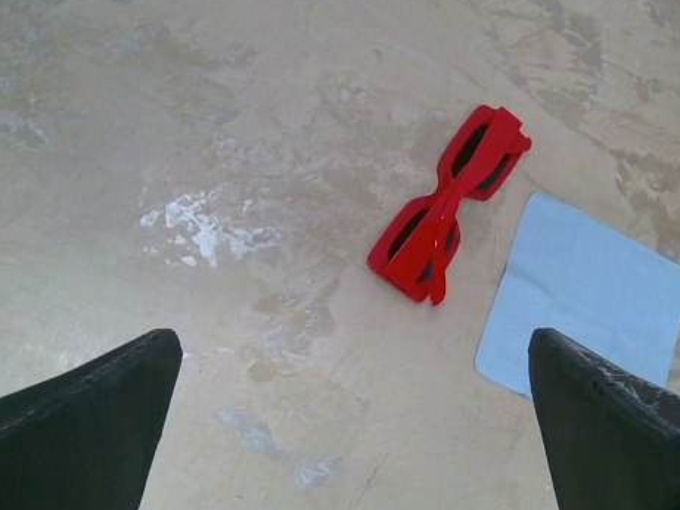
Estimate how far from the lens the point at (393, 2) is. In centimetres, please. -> About 40 centimetres from the camera.
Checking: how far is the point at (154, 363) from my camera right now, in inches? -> 5 inches, roughly.
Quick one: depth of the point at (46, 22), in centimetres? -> Depth: 35 centimetres.
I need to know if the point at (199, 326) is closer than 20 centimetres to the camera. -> no
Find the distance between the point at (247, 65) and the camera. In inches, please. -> Maybe 14 inches.
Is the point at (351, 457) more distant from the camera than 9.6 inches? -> yes
